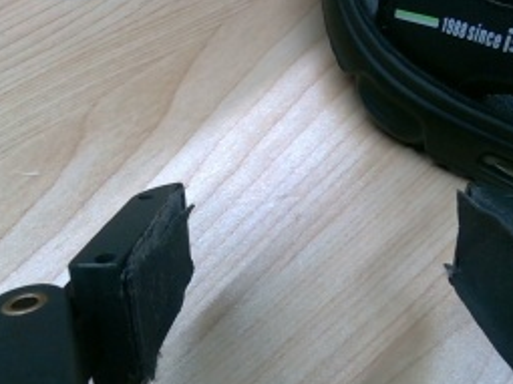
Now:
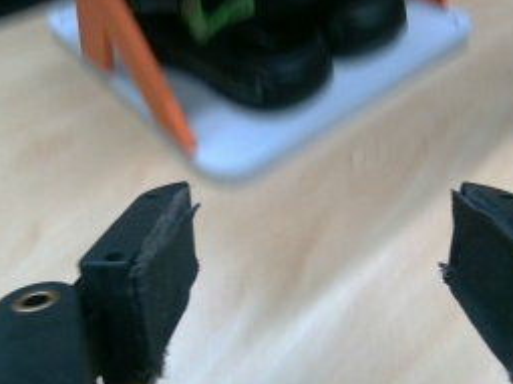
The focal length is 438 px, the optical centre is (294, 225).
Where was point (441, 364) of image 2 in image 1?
[373, 262]
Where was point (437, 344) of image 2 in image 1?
[369, 234]
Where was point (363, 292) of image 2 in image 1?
[263, 165]
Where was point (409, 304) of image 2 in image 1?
[331, 179]
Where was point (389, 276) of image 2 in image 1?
[303, 141]
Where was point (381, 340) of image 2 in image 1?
[286, 232]
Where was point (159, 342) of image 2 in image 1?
on the gripper
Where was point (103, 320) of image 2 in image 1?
on the gripper
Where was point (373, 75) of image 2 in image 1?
out of view
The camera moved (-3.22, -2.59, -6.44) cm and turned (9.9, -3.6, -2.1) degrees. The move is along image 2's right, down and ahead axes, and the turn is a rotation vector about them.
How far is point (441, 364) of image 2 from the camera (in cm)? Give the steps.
In image 1: (373, 262)
Lens distortion: small
Without the rotation = (373, 262) rotated by (-9.9, 3.6, 2.1) degrees = (402, 345)
Disparity in x = 402 - 441 = -39 px
Pixels from centre = 402 - 294 = 108 px
Depth = (focal length · move right - pixels from centre · move ahead) / disparity = (438 · (-3.22) - 108 · (-6.44)) / (-39) = (-1410.36 - (-695.52)) / (-39) = -714.84 / (-39) = 18.3 cm
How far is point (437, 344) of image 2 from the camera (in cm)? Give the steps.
In image 1: (369, 234)
Lens distortion: small
Without the rotation = (369, 234) rotated by (-9.9, 3.6, 2.1) degrees = (398, 315)
Disparity in x = 398 - 437 = -39 px
Pixels from centre = 398 - 294 = 104 px
Depth = (focal length · move right - pixels from centre · move ahead) / disparity = (438 · (-3.22) - 104 · (-6.44)) / (-39) = (-1410.36 - (-669.76)) / (-39) = -740.6 / (-39) = 19.0 cm
